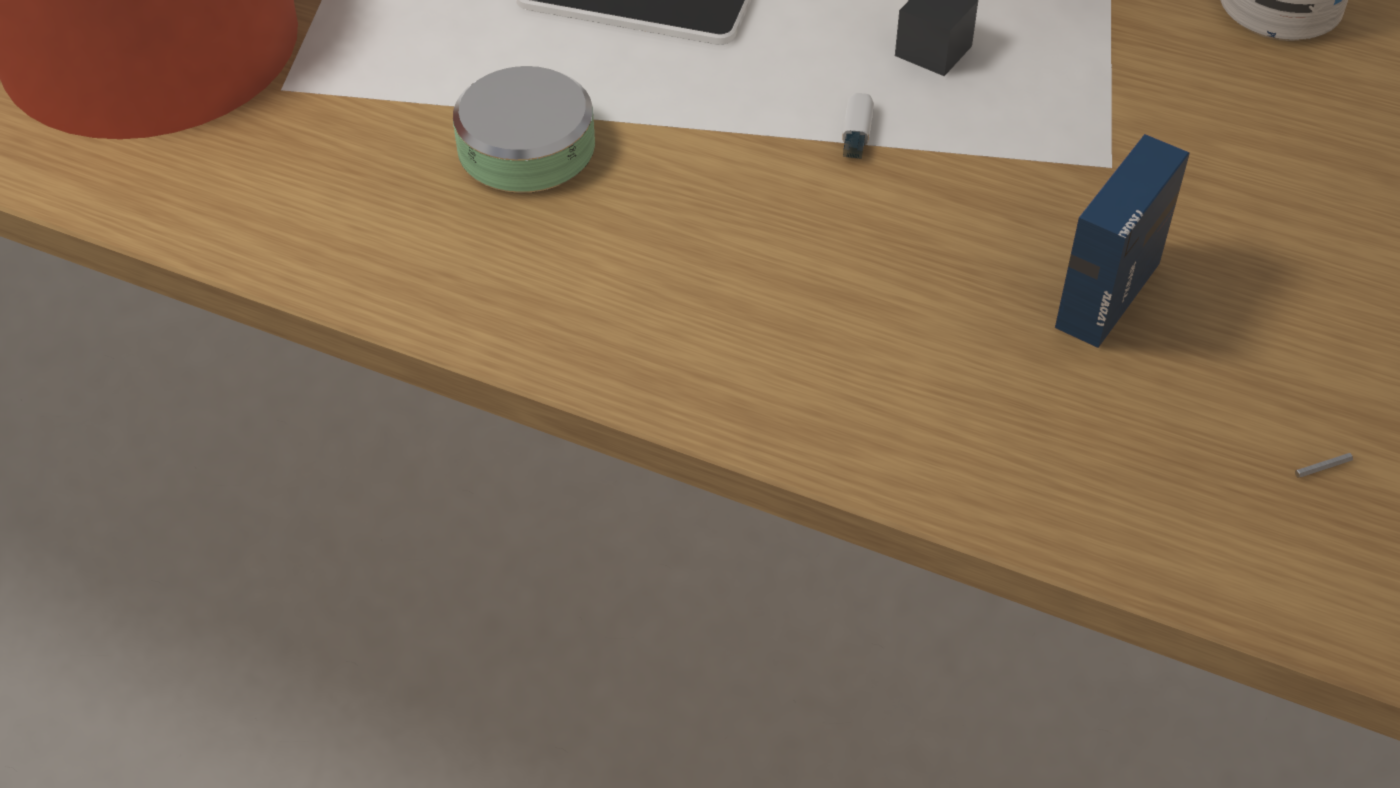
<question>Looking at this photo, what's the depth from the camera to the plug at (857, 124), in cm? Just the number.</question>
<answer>110</answer>
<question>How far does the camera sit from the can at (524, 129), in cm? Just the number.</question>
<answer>107</answer>
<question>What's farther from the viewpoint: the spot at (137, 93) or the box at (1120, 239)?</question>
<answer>spot at (137, 93)</answer>
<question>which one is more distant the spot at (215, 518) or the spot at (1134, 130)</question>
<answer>spot at (215, 518)</answer>
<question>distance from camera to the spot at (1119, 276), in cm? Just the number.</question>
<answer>96</answer>
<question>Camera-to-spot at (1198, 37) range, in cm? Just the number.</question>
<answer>118</answer>
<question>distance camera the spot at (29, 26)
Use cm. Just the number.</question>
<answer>105</answer>
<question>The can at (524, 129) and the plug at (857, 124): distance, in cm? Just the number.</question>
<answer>21</answer>
